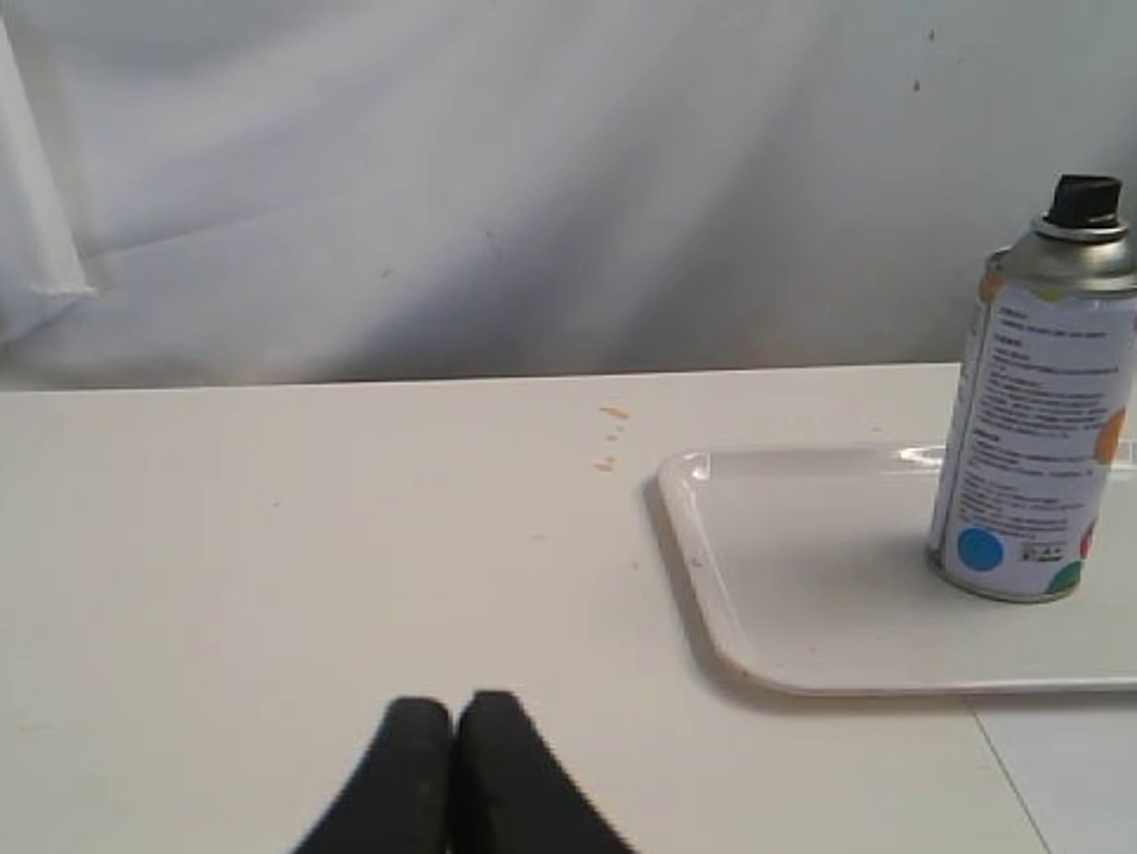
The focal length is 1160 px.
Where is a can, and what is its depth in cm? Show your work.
Pixel: (1065, 312)
Edges: (987, 594), (1100, 177)
Apparent size = sqrt((1100 - 987)**2 + (594 - 177)**2) = 432 px
True size ~ 16.3 cm
Depth = focal length * true size / apparent size = 1160 * 16.3 / 432 = 43.8 cm
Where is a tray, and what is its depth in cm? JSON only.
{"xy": [817, 588], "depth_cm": 49.0}
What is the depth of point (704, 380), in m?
0.686
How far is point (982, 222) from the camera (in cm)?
81.0
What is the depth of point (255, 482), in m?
0.592
